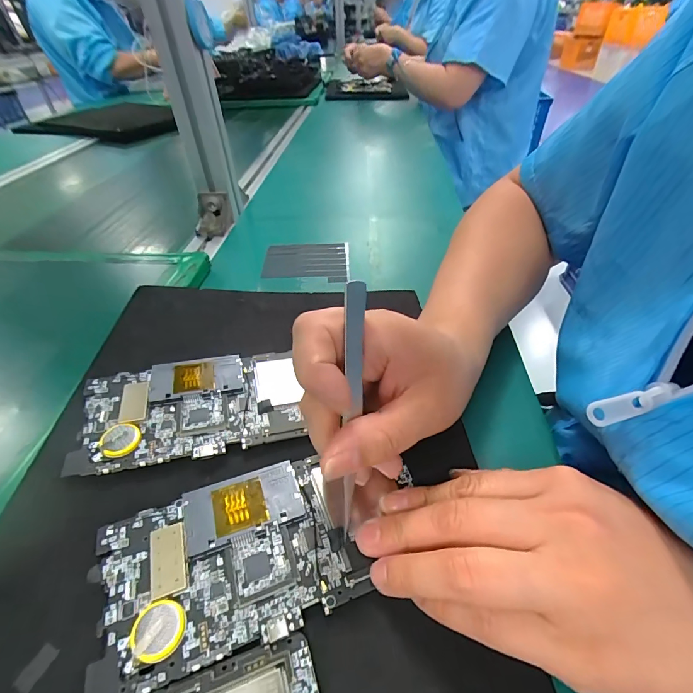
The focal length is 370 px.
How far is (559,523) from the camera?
138mm

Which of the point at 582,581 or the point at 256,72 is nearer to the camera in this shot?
the point at 582,581

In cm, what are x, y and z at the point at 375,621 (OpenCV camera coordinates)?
(1.2, 12.0, 16.1)

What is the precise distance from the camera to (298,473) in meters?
0.208

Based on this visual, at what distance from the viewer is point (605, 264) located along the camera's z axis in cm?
24.1

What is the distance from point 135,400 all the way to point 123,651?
127 mm

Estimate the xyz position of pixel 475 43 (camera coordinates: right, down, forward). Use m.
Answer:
(0.291, -0.684, 0.837)

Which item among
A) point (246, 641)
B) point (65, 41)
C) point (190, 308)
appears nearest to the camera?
point (246, 641)

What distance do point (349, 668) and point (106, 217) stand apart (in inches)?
41.08

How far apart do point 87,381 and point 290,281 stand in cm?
20.3

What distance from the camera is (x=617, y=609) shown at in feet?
0.403

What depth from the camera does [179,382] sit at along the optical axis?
0.241m

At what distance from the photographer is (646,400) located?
0.474 feet

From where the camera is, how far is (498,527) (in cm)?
14.5

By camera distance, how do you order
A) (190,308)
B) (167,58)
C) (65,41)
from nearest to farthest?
(190,308)
(167,58)
(65,41)

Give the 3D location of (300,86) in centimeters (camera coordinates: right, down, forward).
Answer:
(-13.0, -74.1, 105.6)

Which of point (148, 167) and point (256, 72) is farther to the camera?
point (256, 72)

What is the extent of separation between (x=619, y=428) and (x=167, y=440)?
0.229 meters

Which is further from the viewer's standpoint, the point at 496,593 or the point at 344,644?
the point at 344,644

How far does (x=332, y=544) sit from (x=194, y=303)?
22.2cm

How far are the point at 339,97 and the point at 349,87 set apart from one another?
7.8 cm

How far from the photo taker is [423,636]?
158 mm

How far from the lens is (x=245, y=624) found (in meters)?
0.156
